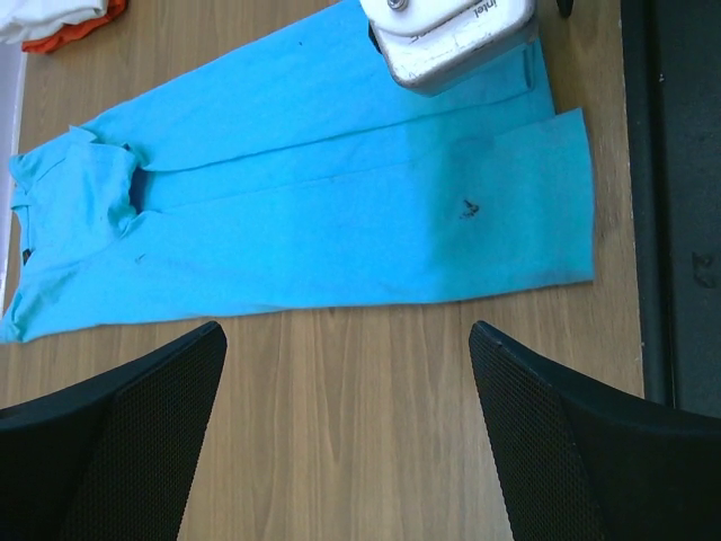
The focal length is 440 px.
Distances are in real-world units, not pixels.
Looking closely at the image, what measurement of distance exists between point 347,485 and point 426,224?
178 millimetres

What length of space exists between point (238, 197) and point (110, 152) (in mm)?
164

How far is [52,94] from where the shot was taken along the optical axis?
1.826 ft

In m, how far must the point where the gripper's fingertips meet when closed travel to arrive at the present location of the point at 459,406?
0.138

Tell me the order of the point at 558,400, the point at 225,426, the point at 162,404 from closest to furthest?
the point at 558,400 → the point at 162,404 → the point at 225,426

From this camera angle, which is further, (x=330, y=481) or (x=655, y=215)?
(x=330, y=481)

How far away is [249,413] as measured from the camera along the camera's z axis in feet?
1.110

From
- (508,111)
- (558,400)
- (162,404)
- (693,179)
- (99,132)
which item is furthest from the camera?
(99,132)

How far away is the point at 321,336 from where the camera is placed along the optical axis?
31.1 cm

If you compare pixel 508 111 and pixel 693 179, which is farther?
pixel 508 111

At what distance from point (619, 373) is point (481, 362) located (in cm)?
12.6

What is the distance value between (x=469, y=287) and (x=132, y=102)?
0.397 m

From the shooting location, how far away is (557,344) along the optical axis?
0.771ft

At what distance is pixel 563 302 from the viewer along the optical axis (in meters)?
0.235

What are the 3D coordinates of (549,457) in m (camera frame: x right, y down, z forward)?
(0.037, 0.036, 0.087)

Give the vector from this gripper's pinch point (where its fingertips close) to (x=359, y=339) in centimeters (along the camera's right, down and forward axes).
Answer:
(0.4, 2.4, 14.6)

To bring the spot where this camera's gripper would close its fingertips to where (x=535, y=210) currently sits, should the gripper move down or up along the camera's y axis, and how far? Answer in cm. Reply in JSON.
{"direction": "up", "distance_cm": 5.5}

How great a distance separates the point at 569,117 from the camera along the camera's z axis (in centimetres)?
23.4

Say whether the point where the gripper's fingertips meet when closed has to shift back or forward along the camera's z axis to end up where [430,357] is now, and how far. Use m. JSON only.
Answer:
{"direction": "forward", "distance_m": 0.120}

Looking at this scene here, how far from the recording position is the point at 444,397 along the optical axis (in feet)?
0.863

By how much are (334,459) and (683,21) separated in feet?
1.046

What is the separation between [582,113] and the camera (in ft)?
0.763

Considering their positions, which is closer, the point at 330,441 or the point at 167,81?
the point at 330,441

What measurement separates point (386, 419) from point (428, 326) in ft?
0.217

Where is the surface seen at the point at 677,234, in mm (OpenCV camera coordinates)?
(153, -20, 212)

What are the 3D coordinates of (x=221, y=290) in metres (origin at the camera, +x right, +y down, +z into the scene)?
(-0.116, 0.012, 0.361)

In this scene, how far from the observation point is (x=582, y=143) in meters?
0.230
